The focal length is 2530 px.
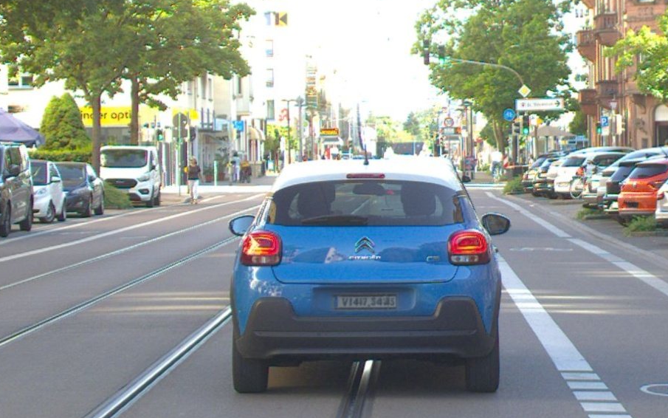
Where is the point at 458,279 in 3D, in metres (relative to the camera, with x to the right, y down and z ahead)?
(0.75, 0.42, 15.20)

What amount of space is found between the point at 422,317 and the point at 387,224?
654 mm

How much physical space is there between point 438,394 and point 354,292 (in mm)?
1232

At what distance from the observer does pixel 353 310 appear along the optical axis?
15113mm

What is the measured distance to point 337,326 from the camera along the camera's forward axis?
49.5ft

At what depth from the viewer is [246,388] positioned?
1670cm

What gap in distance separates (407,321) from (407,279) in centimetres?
26

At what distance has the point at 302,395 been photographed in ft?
52.6

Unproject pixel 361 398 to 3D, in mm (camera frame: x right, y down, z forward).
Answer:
(172, 1175, 15836)

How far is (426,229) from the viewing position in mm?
15184

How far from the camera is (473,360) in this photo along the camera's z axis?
49.7ft

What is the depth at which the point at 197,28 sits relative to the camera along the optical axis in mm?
75961

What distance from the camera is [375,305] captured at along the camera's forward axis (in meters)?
15.1

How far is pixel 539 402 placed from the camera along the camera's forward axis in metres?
15.7

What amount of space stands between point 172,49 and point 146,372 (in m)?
61.1

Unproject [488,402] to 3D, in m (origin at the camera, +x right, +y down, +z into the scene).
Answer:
(0.95, 1.19, 15.60)

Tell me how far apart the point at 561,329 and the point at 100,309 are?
19.1 feet
